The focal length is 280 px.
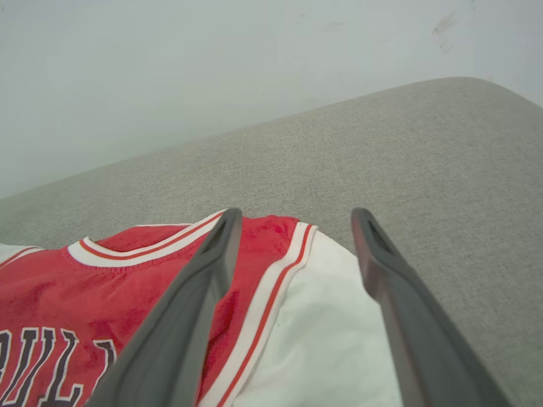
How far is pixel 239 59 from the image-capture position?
0.52 m

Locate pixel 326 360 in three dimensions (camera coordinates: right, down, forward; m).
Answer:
(0.031, 0.089, 0.154)

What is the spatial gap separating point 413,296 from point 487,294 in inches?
5.56

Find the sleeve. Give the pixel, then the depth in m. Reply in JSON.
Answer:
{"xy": [323, 340], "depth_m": 0.160}

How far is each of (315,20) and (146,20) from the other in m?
0.29

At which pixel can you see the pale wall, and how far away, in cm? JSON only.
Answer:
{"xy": [158, 85], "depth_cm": 55.4}

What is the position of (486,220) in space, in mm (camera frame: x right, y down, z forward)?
(163, 13, 196)

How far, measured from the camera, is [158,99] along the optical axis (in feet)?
1.88

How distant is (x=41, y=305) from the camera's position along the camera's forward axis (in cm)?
22.2

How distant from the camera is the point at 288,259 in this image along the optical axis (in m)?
0.20

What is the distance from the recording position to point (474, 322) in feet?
0.51

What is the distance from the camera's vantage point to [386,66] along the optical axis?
0.53 meters

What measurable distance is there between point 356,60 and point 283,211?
423 mm

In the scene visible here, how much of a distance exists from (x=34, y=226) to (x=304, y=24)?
0.52m

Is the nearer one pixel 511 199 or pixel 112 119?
pixel 511 199

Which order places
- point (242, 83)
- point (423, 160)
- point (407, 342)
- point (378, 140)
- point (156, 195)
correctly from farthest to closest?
point (242, 83) → point (156, 195) → point (378, 140) → point (423, 160) → point (407, 342)

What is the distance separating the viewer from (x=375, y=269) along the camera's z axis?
0.260ft

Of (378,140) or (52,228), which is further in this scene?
(52,228)

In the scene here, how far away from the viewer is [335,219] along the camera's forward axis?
0.23 m
